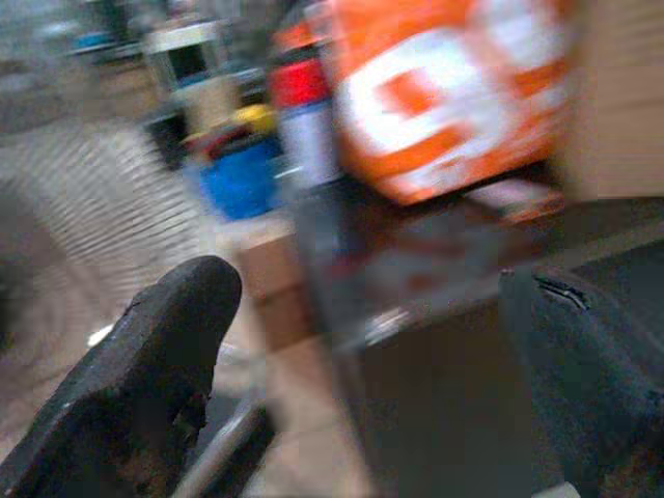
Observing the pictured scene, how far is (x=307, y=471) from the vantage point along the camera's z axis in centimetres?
79.8

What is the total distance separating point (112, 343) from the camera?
6.6 centimetres

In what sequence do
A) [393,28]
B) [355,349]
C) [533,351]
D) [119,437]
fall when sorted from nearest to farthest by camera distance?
[119,437] < [533,351] < [355,349] < [393,28]

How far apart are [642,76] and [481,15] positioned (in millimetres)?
170

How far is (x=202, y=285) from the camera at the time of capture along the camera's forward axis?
0.283 feet

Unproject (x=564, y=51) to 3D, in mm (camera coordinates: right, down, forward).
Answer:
(261, -225, 475)

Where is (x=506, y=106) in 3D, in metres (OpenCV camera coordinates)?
(0.204, -0.169, 0.498)

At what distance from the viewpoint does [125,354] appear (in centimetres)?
6.4

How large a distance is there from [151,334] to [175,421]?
0.016 m

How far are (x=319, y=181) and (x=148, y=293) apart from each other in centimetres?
55.1

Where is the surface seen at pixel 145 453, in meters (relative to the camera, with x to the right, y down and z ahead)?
(-0.029, 0.032, 0.065)

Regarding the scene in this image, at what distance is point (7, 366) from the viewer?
304mm

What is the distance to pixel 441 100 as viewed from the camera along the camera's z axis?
48.0cm

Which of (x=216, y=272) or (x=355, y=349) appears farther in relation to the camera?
(x=355, y=349)

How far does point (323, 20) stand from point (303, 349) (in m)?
0.713

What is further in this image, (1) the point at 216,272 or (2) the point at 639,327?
(1) the point at 216,272

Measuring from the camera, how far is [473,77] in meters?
0.474

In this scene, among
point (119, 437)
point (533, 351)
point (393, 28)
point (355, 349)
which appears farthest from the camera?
point (393, 28)

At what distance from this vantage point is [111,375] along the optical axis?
0.061m

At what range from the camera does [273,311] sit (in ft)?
3.217

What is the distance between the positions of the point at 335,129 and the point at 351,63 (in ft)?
0.364

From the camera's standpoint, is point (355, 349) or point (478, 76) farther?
point (478, 76)
